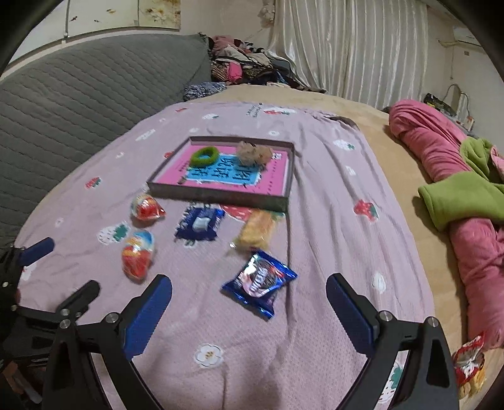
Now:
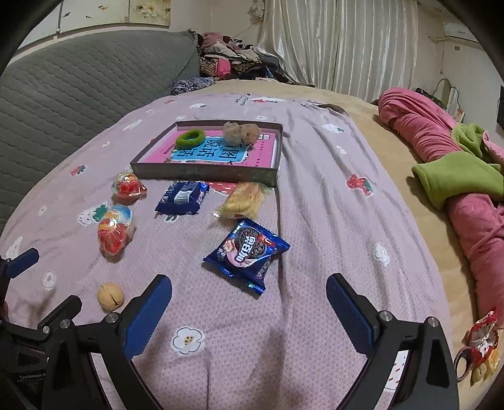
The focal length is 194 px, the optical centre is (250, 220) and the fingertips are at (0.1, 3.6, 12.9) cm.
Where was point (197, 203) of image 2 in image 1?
[214, 231]
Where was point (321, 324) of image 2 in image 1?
[319, 343]
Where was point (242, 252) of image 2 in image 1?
[256, 283]
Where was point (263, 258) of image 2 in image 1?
[274, 288]
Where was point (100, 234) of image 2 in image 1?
[124, 259]
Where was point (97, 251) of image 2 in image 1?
[121, 272]
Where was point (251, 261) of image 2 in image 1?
[263, 291]
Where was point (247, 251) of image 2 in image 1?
[260, 282]
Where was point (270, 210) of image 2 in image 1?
[281, 238]
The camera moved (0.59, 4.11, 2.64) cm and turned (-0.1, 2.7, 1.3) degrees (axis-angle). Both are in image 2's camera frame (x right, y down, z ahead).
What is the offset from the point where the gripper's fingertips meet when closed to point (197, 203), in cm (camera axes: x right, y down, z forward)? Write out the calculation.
Same point in image 1: (214, 231)
Lens distortion: small
With the camera's turn undone = (214, 231) rotated by (0.1, -2.7, -1.3) degrees = (205, 232)
Disparity in y = 232 - 203 = 29 px
Pixels from centre = 232 - 220 = 12 px
Depth = (focal length * move down - pixels from centre * move ahead) / disparity = (194 * 4.11 - 12 * 2.64) / 29 = (797.34 - 31.68) / 29 = 765.66 / 29 = 26.4 cm
Right of the camera = (x - centre x) * depth / focal length = (197 - 250) * 26.4 / 194 = -7.2 cm
Down from the camera = (y - centre y) * depth / focal length = (203 - 220) * 26.4 / 194 = -2.3 cm
Offset = (right, down, depth) - fingertips = (-7.2, -2.3, 26.4) - (0.1, 3.6, 12.9) = (-7.3, -5.9, 13.5) cm
Between the fingers? no
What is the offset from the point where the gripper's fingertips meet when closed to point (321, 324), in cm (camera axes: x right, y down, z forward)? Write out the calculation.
Same point in image 1: (319, 343)
Lens distortion: too large to triangulate
Depth ≈ 16.1 cm
Right of the camera ≈ 7.0 cm
Down from the camera ≈ 10.1 cm
Offset = (right, down, depth) - fingertips = (7.0, 10.1, 16.1) - (0.1, 3.6, 12.9) = (6.9, 6.5, 3.2) cm
Between the fingers? no
